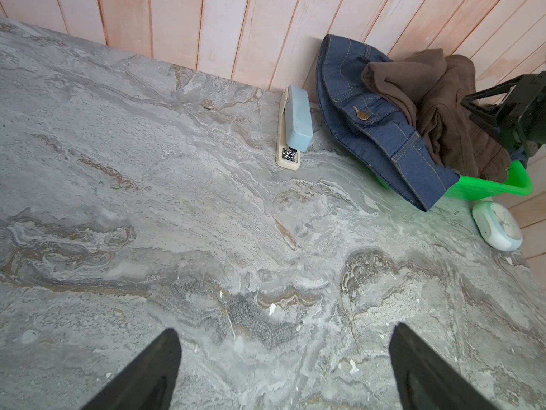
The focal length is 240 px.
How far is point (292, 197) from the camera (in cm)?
37.1
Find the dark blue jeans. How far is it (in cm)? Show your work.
Pixel: (367, 123)
Edge pixels: (325, 36), (427, 209)
Apparent size = sqrt((427 - 325)**2 + (209 - 36)**2) = 201 px
True size ~ 30.9 cm
Distance = focal length * true size / apparent size = 240 * 30.9 / 201 = 36.9 cm
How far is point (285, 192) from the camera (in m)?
0.371
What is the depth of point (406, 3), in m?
0.414
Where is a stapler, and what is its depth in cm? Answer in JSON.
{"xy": [295, 127], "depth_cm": 34.8}
